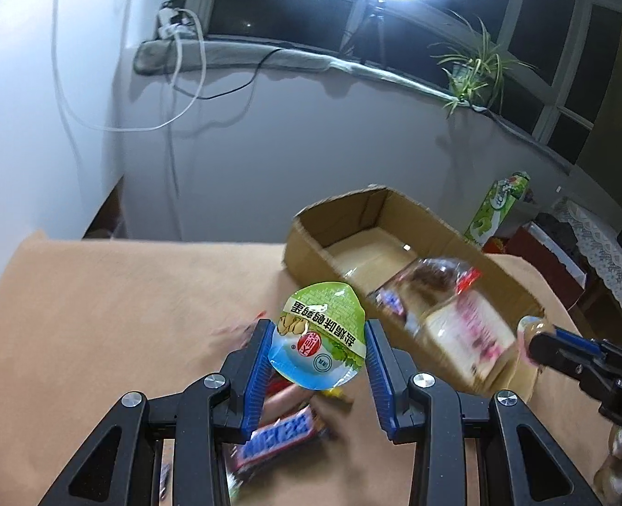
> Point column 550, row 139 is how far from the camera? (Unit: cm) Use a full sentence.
In camera coordinates, point column 550, row 139 has a depth of 143.8 cm.
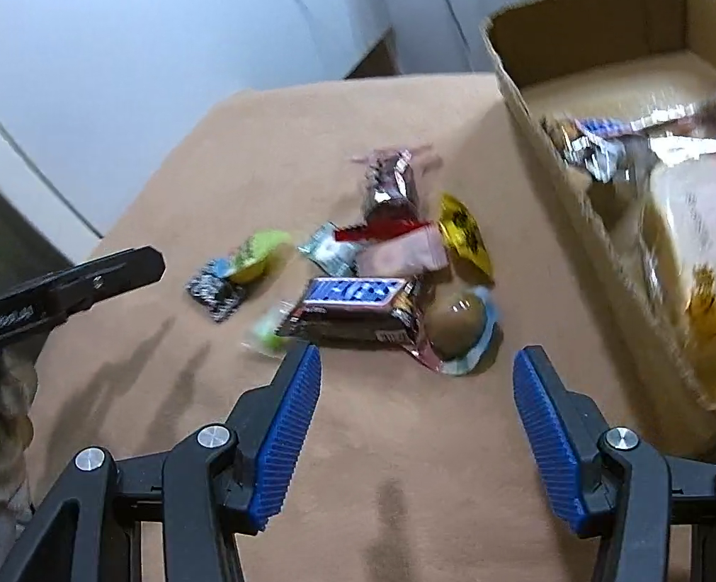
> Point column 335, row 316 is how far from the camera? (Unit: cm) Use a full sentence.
In camera coordinates, point column 335, row 316 has a depth of 20.5 cm.
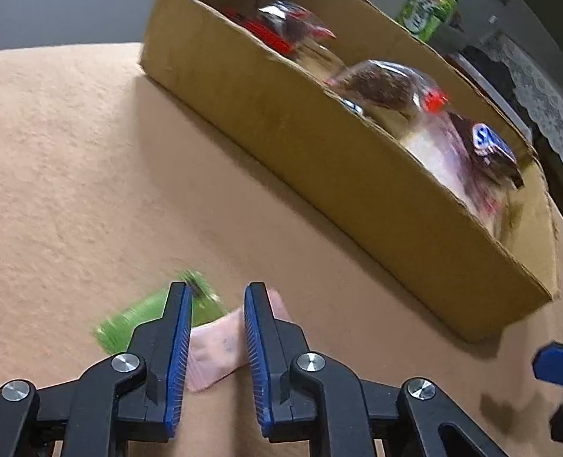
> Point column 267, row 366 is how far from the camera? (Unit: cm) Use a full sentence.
In camera coordinates, point column 267, row 366 has a depth of 8.4 cm.
